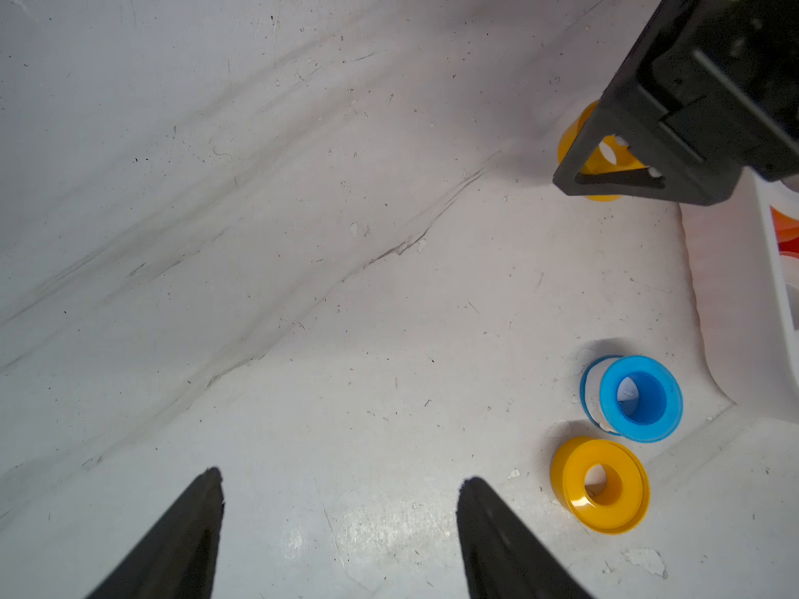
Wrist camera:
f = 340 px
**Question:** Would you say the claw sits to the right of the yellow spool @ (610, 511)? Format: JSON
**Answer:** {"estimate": false}

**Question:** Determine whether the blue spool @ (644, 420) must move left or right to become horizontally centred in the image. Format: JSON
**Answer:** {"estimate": "left"}

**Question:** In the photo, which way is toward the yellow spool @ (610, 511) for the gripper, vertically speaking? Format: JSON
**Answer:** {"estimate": "down"}

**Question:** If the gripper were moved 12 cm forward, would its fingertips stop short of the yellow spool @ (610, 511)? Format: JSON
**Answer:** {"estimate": false}

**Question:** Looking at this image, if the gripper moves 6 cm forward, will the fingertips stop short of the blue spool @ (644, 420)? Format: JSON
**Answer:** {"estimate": true}

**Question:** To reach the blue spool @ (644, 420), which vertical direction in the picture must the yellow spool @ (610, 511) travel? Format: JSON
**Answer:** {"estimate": "up"}

